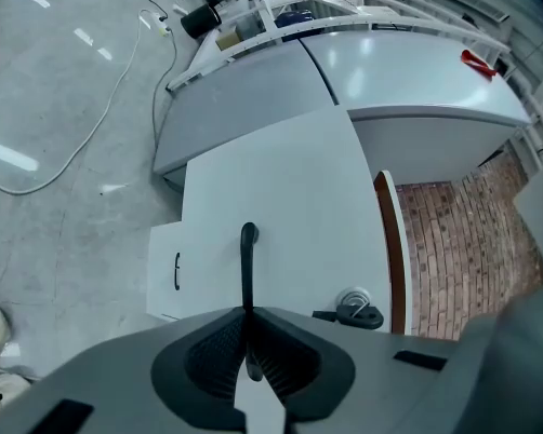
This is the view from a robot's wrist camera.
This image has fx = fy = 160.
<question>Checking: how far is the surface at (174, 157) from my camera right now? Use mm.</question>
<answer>Depth: 505 millimetres.</answer>
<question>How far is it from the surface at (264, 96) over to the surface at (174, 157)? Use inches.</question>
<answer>Around 14.3 inches.</answer>
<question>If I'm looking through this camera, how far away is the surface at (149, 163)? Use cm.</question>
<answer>56.0 centimetres from the camera.</answer>
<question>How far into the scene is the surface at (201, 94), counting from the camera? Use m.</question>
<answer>Roughly 0.567 metres from the viewpoint.</answer>
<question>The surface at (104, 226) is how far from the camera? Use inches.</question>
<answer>Maybe 14.2 inches.</answer>
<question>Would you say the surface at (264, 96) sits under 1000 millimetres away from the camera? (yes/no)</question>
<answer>yes</answer>
